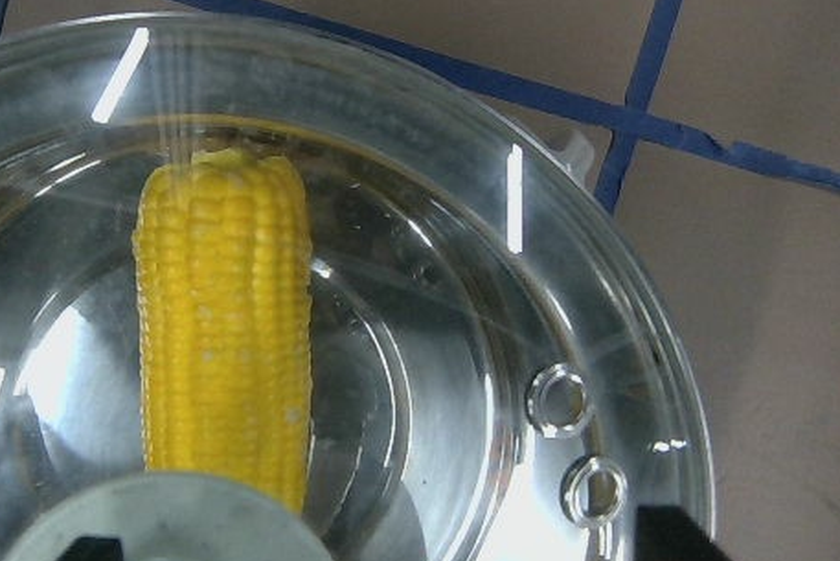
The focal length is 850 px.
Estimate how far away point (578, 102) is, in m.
0.322
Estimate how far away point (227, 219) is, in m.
0.225
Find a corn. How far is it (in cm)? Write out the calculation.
Pixel: (221, 236)
Endpoints: (142, 330), (307, 330)
Span in pixels = 307 - 142 = 165 px
True span ≈ 4.6 cm
Distance from the camera = focal length · true span / span in pixels = 850 · 4.6 / 165 = 23.7 cm
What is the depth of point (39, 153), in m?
0.201
